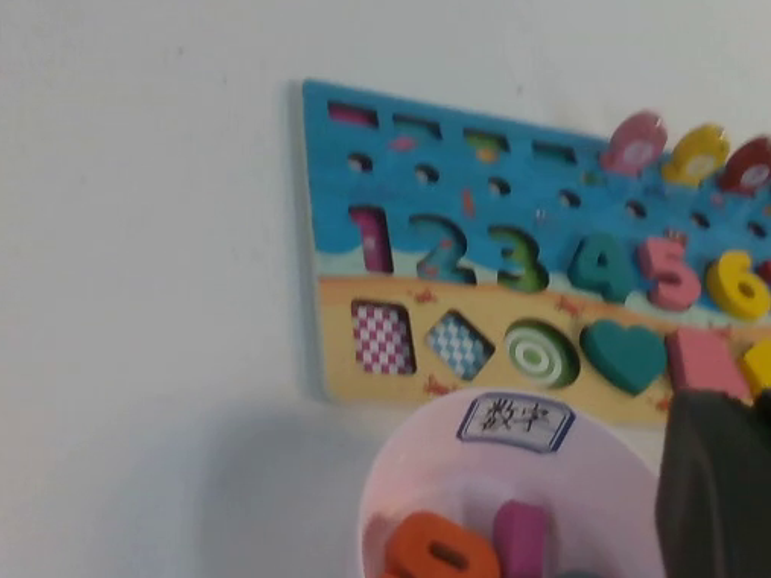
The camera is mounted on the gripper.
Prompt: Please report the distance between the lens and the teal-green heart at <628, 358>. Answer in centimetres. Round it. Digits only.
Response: 39

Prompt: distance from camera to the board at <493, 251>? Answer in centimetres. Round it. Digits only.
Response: 42

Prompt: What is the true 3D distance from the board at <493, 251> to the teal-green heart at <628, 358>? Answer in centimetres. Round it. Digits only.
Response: 8

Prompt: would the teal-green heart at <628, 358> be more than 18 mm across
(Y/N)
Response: Y

